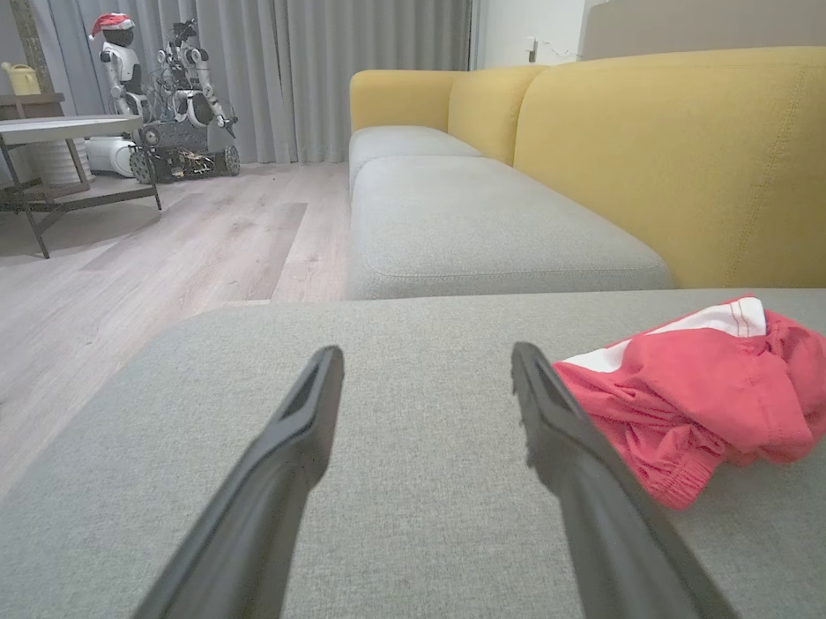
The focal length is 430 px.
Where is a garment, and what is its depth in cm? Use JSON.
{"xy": [720, 388], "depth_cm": 24.2}
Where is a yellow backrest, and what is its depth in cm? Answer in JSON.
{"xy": [740, 150], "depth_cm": 65.7}
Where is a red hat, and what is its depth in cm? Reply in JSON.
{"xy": [113, 20], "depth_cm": 275.8}
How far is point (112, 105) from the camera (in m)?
2.975
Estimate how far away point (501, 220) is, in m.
0.819
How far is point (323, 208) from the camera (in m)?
2.310
